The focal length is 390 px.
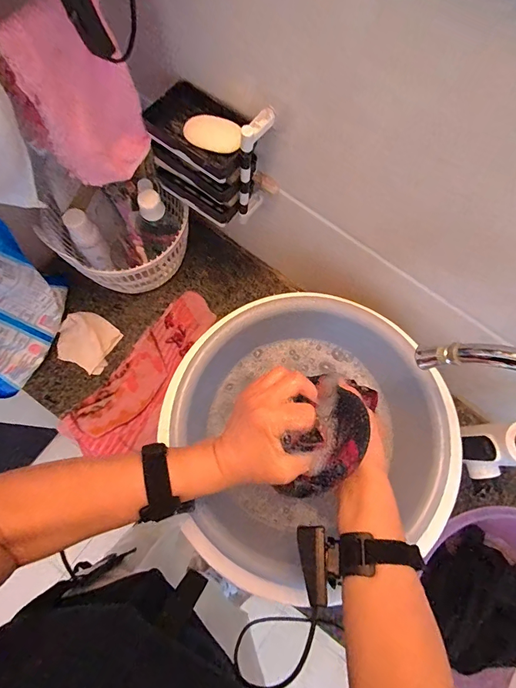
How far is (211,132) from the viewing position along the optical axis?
0.476 m

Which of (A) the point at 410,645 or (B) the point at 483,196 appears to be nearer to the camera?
(A) the point at 410,645

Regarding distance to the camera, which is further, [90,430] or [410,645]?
[90,430]

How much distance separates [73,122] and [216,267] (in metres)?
0.363

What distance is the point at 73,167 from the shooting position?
0.451 metres

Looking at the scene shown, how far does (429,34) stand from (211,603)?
1.050 metres

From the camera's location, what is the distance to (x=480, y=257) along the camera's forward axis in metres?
0.509

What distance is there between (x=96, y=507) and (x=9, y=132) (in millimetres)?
356

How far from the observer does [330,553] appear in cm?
37.9

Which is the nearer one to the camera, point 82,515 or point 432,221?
point 82,515

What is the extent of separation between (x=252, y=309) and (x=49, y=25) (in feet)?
1.141

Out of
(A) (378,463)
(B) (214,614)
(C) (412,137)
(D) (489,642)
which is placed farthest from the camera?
(B) (214,614)

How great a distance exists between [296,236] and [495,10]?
0.396 metres

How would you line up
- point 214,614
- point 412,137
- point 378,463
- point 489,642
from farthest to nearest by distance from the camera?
point 214,614, point 489,642, point 412,137, point 378,463

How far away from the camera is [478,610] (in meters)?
0.560

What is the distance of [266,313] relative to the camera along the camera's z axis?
0.535m

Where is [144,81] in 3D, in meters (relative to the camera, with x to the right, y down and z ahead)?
(-0.131, -0.305, 0.448)

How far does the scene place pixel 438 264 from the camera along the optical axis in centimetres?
53.5

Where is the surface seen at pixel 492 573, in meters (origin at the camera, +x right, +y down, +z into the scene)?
(0.357, 0.349, 0.587)

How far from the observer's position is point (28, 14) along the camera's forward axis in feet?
1.036

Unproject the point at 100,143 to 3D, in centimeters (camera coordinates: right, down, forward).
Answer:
(-18.4, -23.5, 45.2)

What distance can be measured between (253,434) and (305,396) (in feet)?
0.200

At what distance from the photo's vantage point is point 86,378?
0.675 metres
